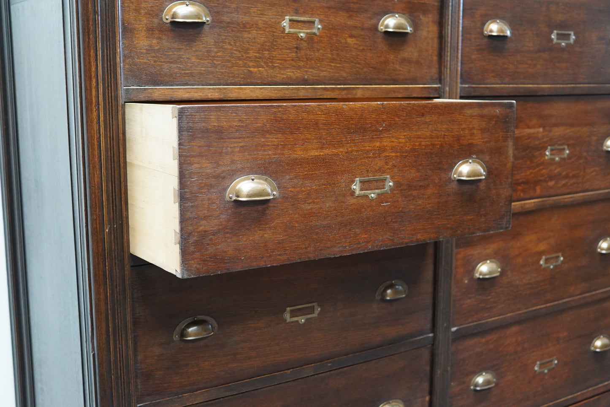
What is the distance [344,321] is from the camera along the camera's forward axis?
1.11 meters

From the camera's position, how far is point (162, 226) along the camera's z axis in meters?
0.79

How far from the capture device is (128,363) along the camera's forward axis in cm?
92

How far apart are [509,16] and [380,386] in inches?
29.1

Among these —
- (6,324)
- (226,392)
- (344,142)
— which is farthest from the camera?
(6,324)

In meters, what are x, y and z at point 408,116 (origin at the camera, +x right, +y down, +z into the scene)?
(0.15, -0.12, 0.89)

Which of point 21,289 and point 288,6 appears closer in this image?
point 288,6

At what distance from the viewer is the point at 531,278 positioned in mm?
1368

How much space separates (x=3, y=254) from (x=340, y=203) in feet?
2.40

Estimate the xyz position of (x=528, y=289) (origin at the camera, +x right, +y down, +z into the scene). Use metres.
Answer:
(0.48, 0.19, 1.37)

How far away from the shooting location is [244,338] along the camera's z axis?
3.32 feet

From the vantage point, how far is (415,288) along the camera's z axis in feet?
3.92

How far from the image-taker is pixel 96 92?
84 cm

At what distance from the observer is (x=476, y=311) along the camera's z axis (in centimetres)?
129

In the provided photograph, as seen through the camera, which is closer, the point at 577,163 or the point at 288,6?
the point at 288,6

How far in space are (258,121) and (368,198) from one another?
7.8 inches

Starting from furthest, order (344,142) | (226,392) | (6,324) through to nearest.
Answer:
1. (6,324)
2. (226,392)
3. (344,142)

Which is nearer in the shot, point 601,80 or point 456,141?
point 456,141

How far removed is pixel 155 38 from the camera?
2.86ft

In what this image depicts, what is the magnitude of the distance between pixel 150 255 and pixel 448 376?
708 mm

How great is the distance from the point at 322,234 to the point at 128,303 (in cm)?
30

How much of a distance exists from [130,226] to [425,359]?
2.11ft

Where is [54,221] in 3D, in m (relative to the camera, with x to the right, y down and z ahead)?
(-0.39, 0.03, 0.98)
